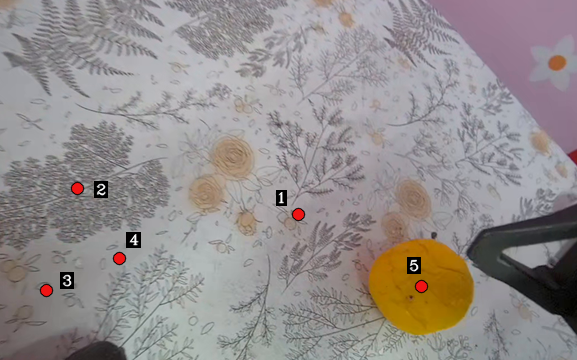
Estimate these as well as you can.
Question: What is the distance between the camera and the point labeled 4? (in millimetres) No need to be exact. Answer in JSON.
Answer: {"estimate_mm": 249}

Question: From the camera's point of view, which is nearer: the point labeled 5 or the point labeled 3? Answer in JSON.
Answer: {"estimate": "point labeled 3"}

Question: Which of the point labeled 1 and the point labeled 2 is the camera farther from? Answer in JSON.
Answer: {"estimate": "point labeled 1"}

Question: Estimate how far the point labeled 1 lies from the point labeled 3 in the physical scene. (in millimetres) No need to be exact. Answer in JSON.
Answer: {"estimate_mm": 196}

